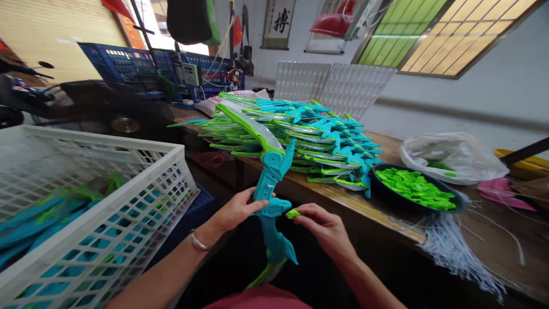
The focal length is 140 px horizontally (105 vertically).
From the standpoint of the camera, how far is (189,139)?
60.37 inches

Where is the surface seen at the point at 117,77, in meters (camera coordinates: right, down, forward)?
(-1.134, -0.734, 0.928)

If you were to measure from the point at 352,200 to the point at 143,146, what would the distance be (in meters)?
0.858

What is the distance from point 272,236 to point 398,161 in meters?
1.014

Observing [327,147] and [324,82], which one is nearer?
[327,147]

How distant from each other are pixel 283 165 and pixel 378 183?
0.486 metres

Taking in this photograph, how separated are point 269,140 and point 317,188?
401mm

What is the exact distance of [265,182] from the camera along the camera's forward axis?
299 mm

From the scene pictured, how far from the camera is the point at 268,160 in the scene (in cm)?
29.1

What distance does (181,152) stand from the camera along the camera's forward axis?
0.503 m

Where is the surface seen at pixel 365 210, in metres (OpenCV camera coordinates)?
(0.327, 0.268, 0.509)

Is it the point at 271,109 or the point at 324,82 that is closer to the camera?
the point at 271,109

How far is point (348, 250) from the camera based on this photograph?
248 millimetres

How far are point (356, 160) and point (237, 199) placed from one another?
20.25 inches

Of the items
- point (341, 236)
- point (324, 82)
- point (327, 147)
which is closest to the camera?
point (341, 236)

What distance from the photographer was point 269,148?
292 mm

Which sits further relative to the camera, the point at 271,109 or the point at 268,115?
the point at 271,109

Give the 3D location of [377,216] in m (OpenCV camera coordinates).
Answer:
(0.358, 0.285, 0.492)

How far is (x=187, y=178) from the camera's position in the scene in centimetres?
62.1

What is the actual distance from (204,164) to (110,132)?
0.794 meters

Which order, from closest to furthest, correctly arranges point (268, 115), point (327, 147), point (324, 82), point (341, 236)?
point (341, 236)
point (268, 115)
point (327, 147)
point (324, 82)

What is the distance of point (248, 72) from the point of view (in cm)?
140.7

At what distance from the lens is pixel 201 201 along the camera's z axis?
0.722 metres
